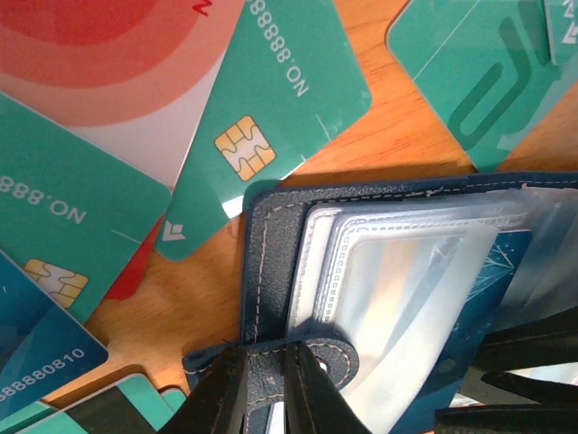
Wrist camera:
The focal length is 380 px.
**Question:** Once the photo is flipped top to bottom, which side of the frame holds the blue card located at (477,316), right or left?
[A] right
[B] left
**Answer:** [A] right

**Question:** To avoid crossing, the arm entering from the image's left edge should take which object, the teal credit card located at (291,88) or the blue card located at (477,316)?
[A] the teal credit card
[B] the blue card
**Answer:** [A] the teal credit card

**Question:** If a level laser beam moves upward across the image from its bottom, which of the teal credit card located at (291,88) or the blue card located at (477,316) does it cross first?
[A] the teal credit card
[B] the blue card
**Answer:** [B] the blue card

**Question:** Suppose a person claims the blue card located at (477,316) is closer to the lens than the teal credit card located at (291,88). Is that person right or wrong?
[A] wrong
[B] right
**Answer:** [A] wrong

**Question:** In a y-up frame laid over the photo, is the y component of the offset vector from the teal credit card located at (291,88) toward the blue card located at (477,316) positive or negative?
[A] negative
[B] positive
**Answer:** [A] negative

